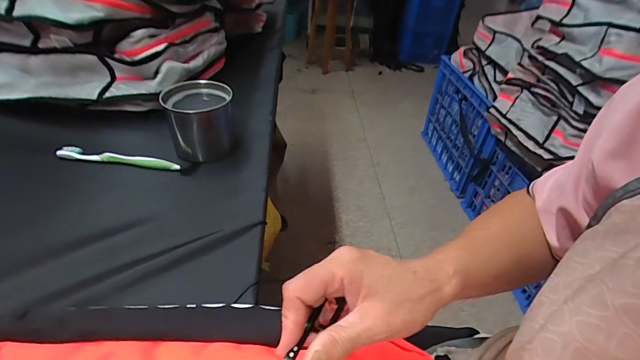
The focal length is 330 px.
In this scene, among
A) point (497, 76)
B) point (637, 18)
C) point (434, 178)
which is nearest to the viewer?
point (637, 18)

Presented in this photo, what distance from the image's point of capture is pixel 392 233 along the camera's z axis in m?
1.46

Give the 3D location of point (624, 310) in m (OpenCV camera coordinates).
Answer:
(0.130, 0.056, 0.143)

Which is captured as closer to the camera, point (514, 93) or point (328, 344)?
point (328, 344)

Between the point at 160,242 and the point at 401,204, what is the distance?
1.32 m

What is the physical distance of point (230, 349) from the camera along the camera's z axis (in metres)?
0.29

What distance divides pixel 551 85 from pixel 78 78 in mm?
1340

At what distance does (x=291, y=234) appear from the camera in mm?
1356

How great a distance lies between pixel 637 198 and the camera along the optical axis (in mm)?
192

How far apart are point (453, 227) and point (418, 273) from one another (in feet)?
4.53

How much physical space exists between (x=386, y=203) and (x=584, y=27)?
0.95 metres

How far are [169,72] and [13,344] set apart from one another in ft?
1.44

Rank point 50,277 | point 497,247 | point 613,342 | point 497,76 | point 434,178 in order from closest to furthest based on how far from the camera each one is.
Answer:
point 613,342, point 497,247, point 50,277, point 497,76, point 434,178

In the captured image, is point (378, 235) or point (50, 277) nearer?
point (50, 277)

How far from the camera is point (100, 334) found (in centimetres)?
28.3

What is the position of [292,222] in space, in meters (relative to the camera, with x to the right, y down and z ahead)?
(-0.118, 0.184, 1.454)

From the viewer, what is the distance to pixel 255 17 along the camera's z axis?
3.447 ft

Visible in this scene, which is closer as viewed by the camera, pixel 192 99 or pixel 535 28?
pixel 192 99

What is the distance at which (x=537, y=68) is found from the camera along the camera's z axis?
1.25m

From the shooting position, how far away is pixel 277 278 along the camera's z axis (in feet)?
4.11

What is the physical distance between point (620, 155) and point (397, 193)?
145.2 cm

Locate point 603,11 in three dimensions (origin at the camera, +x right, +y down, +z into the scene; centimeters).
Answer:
(80.4, -47.6, 94.8)

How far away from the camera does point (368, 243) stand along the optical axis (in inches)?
55.32
